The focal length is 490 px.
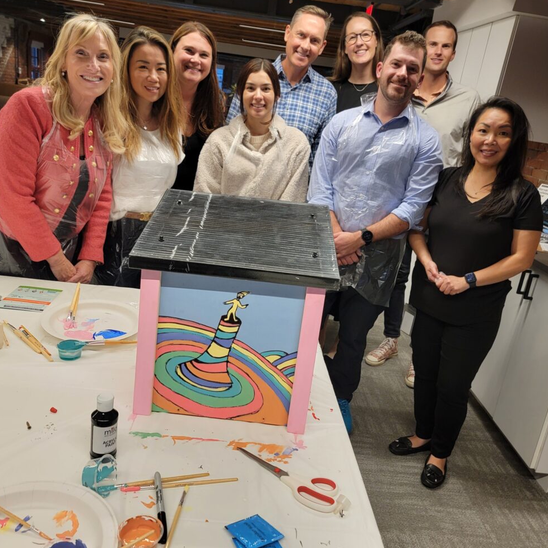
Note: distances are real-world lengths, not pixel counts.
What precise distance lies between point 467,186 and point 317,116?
0.80 metres

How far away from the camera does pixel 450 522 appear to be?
6.00 ft

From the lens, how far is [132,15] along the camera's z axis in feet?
24.1

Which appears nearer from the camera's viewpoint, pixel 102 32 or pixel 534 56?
pixel 102 32

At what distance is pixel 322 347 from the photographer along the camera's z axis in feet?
10.1

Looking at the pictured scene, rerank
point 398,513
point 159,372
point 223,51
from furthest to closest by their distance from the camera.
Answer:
point 223,51
point 398,513
point 159,372

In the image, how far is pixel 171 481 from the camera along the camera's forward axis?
86 cm

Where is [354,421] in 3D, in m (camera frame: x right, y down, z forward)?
(0.40, 0.73, 2.42)

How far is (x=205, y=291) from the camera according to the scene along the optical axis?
3.10ft

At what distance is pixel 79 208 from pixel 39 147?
24 centimetres

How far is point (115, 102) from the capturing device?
5.38 ft

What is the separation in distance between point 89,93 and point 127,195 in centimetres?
40

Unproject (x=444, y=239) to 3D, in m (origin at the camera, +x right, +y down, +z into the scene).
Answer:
(0.62, -0.12, 1.77)

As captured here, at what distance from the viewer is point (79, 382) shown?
110 centimetres

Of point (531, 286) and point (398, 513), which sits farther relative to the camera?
point (531, 286)

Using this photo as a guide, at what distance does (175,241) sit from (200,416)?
0.38m

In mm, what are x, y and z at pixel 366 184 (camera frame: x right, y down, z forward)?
(348, -340, 1853)

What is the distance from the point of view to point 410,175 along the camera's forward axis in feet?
6.03

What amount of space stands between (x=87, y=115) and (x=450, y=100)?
175 cm

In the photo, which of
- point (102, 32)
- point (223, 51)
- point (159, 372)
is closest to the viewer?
point (159, 372)

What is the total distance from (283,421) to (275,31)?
6.70 metres

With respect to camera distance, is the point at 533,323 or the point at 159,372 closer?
the point at 159,372

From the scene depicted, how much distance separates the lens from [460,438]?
7.84ft
